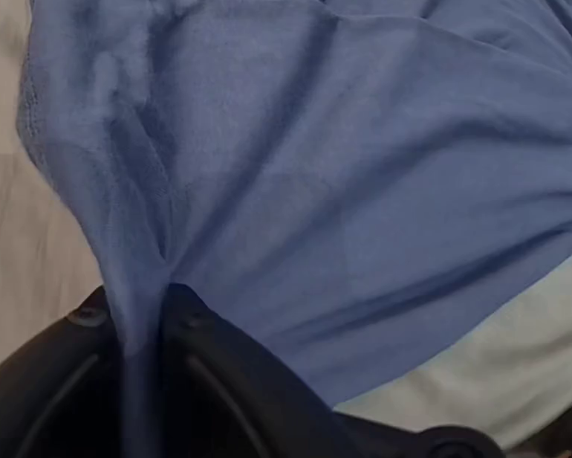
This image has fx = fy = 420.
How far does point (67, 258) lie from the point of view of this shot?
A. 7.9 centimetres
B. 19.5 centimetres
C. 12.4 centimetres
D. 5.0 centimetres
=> C. 12.4 centimetres
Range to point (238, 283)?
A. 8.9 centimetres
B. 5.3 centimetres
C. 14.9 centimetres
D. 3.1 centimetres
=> C. 14.9 centimetres
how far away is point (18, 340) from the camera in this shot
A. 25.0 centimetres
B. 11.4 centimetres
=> B. 11.4 centimetres
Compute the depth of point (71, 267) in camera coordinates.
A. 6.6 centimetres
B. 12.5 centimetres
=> B. 12.5 centimetres
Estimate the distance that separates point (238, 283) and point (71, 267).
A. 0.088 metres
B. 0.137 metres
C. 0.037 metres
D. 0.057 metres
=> D. 0.057 metres
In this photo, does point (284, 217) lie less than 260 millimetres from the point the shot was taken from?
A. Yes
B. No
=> A. Yes
